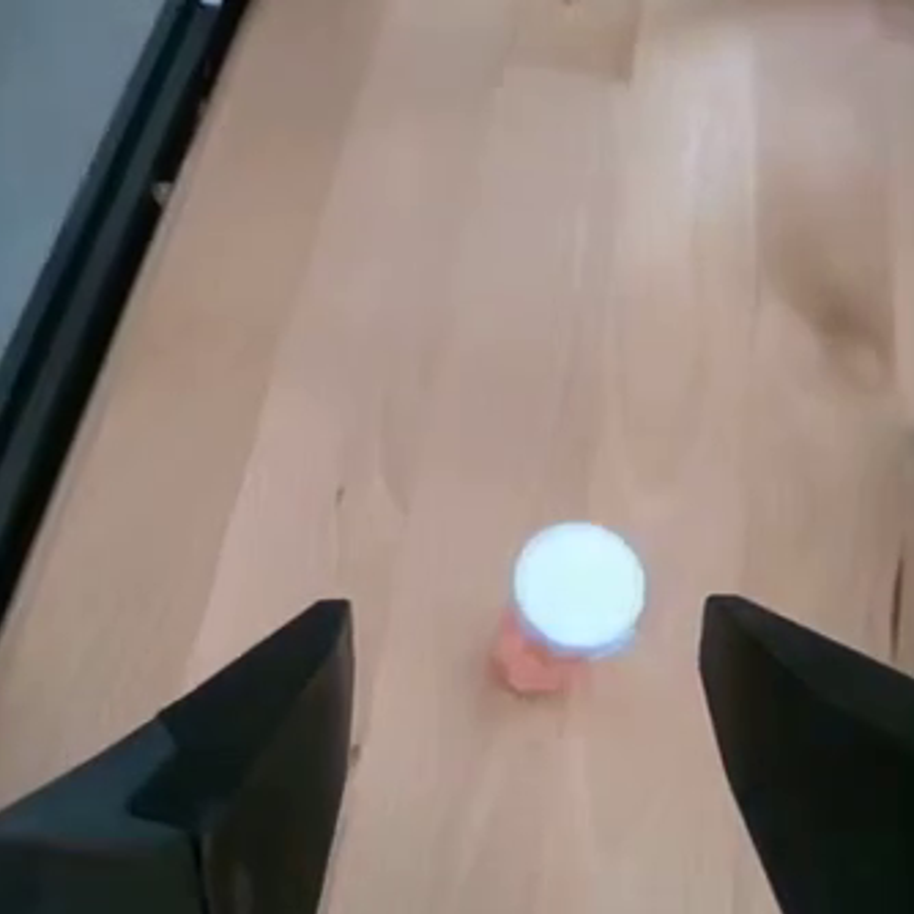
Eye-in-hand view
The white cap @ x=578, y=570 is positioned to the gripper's right.
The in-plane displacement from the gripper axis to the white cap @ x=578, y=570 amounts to 1 centimeter right and 2 centimeters down.
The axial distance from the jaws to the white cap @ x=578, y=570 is 7 centimeters.
